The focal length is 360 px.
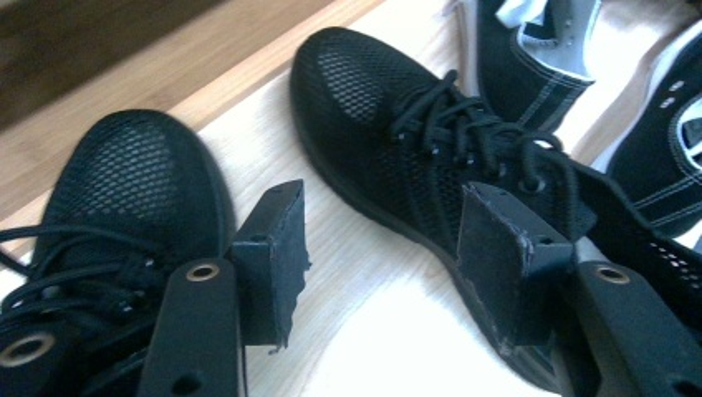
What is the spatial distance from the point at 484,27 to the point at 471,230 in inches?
8.94

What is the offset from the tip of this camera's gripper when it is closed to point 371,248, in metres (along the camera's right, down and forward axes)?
(0.004, 0.025, 0.123)

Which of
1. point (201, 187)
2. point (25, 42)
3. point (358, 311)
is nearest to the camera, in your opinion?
point (201, 187)

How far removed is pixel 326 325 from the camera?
0.218m

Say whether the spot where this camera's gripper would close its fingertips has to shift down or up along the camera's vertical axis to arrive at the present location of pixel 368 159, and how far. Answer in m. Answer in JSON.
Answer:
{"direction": "up", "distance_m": 0.030}

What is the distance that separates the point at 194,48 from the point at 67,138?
106 mm

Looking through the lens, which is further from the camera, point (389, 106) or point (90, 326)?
point (389, 106)

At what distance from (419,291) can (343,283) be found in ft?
0.162

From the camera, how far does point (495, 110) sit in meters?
0.241

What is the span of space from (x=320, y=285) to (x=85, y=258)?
12.3cm

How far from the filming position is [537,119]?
228mm

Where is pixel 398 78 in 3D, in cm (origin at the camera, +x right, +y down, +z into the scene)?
(2.7, -6.9, 20.5)

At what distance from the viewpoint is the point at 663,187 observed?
200 millimetres

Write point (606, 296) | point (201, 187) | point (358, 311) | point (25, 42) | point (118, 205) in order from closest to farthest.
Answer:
point (606, 296) < point (118, 205) < point (201, 187) < point (358, 311) < point (25, 42)

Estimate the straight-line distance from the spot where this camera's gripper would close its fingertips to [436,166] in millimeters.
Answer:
74

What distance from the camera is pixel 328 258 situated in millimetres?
232

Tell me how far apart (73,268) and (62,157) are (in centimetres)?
12.6

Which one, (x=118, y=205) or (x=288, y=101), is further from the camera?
(x=288, y=101)

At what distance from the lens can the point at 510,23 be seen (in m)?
0.250

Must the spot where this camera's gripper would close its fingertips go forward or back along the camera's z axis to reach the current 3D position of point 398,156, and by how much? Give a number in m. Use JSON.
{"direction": "forward", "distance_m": 0.075}

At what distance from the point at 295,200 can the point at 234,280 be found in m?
0.031

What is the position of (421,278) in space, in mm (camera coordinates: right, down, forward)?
(46, 52, 234)

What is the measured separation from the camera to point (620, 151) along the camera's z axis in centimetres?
23.7

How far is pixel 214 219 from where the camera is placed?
0.197m

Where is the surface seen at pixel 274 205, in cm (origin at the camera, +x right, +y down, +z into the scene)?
(-2.0, 0.2, 9.1)

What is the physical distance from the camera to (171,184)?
181 millimetres

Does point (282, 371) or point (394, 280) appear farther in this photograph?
point (394, 280)
